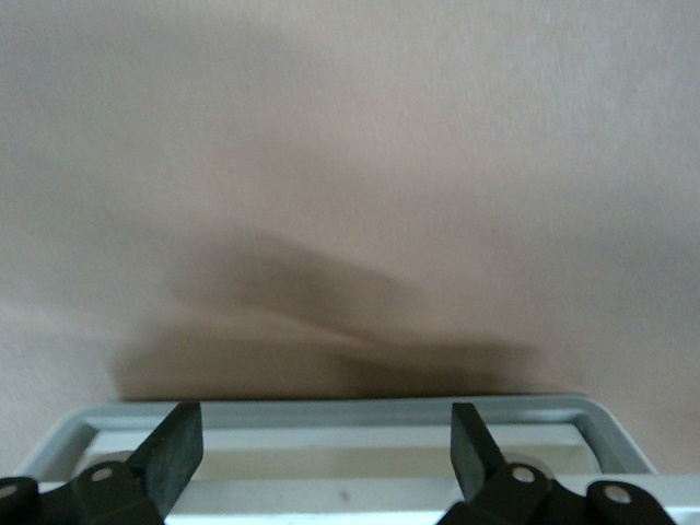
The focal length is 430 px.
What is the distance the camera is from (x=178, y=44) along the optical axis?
0.517 feet

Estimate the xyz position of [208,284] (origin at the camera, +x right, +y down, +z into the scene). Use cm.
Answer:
(-7.0, 0.9, 20.4)

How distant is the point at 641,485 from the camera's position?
15.0 cm

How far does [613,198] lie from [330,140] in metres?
0.122

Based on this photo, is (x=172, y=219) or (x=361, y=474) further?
(x=361, y=474)

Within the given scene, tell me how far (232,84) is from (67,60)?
0.063 meters

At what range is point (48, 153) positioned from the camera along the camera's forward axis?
0.177 metres

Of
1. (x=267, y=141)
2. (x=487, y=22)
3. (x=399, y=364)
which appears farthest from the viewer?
(x=399, y=364)

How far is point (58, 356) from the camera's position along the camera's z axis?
0.226 m

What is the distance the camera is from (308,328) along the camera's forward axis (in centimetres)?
21.4

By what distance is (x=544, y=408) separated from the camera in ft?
0.722

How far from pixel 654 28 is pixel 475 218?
9.1 centimetres

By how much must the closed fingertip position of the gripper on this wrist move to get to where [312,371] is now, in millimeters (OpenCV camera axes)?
(-12, -7, 62)

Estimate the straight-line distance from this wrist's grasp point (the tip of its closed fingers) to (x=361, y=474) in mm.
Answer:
63

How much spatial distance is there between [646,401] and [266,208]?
22.6cm

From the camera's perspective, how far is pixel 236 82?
0.163 m

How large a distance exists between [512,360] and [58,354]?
0.791 ft

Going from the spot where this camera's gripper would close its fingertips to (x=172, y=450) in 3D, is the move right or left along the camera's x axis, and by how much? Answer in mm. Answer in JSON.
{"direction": "left", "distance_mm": 45}

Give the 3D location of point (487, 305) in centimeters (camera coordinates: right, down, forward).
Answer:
(6.5, 1.9, 20.5)

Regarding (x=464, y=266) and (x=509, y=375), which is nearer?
(x=464, y=266)

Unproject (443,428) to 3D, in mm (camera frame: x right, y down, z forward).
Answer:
(46, 82, 216)

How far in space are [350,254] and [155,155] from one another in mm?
93

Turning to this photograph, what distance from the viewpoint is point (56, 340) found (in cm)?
22.2

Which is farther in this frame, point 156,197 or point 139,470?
point 156,197

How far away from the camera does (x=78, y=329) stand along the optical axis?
0.715 ft

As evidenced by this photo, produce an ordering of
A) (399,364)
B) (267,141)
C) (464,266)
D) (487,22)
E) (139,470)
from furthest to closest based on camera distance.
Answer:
(399,364) → (464,266) → (267,141) → (487,22) → (139,470)

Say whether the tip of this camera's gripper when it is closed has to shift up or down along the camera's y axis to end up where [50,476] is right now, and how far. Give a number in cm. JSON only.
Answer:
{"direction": "down", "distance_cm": 3.4}
